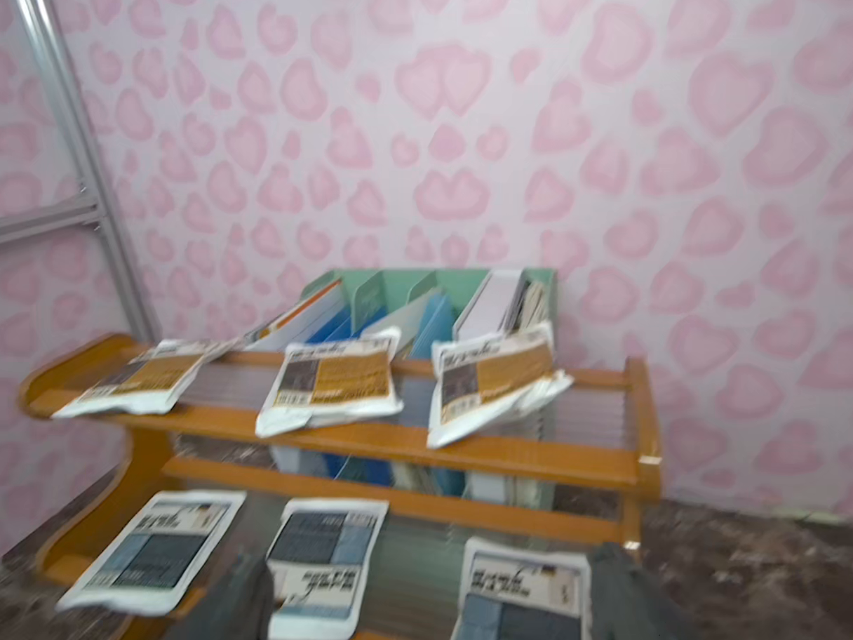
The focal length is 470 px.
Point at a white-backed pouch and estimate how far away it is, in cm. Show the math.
Location: (497, 375)
Edges: (433, 396), (553, 352)
Span in the image = √((553 - 433)² + (396 - 352)²) = 128 px
True span ≈ 8.4 cm
Distance from the camera = focal length × true span / span in the image = 470 × 8.4 / 128 = 30.8 cm
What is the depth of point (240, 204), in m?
0.72
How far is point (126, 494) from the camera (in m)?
0.47
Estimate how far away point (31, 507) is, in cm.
71.8
